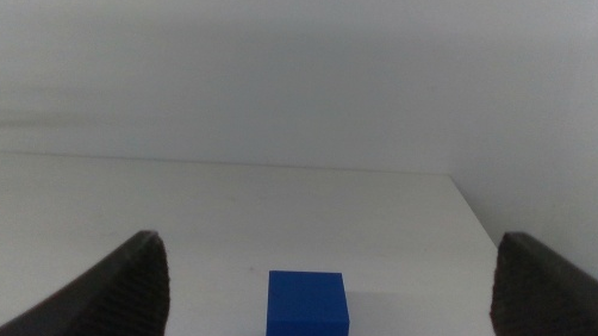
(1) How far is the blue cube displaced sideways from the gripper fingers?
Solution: 7 mm to the left
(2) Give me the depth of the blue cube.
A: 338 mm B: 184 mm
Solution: A: 338 mm
